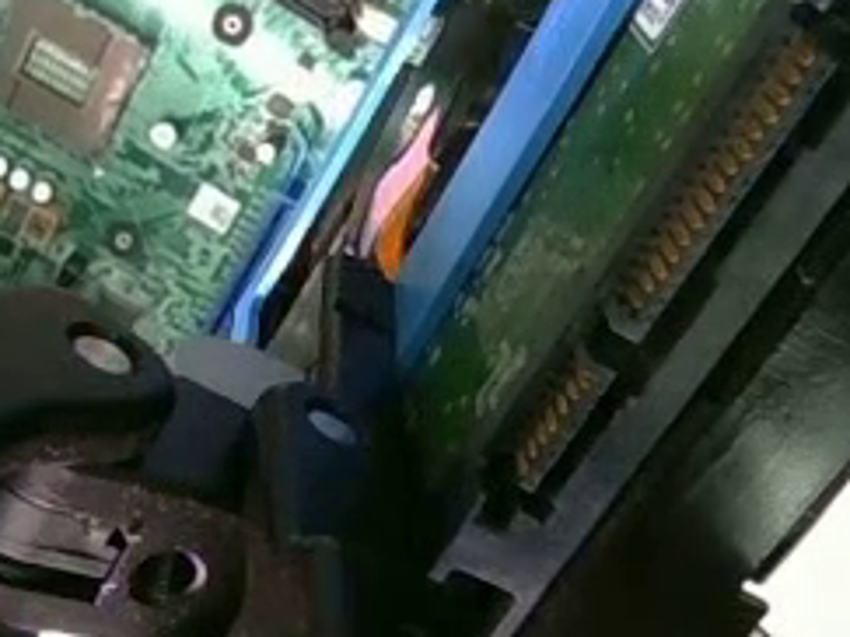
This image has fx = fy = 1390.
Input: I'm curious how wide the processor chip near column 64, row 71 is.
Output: Roughly 1.6 inches.
